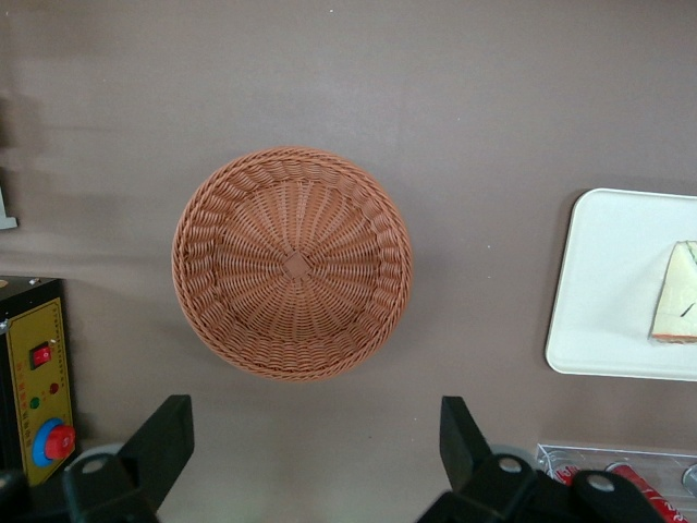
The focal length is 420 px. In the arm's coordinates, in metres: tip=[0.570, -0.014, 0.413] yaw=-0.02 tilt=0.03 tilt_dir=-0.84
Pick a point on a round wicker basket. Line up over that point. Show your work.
Round wicker basket: at (291, 251)
Going straight down, the gripper lands at: (334, 250)
Gap right in the picture ≈ -0.057 m
Gap up in the picture ≈ -0.001 m
Picture right, in the arm's axes = (cos(yaw), sin(yaw)) = (cos(-0.02), sin(-0.02)) = (1.000, -0.020)
Picture up, in the arm's axes = (-sin(yaw), cos(yaw)) = (0.020, 1.000)
Move = gap right × picture right + gap up × picture up = -0.057 × (1.000, -0.020) + (-0.001) × (0.020, 1.000) = (-0.057, 0.000) m
Target = tip + move = (0.570, -0.014) + (-0.057, 0.000) = (0.513, -0.014) m
Length of the move = √((-0.057)² + 0.000²) = 0.057 m
Lined up before moving (within 0.02 m)? 0.057 ≥ 0.02, so no
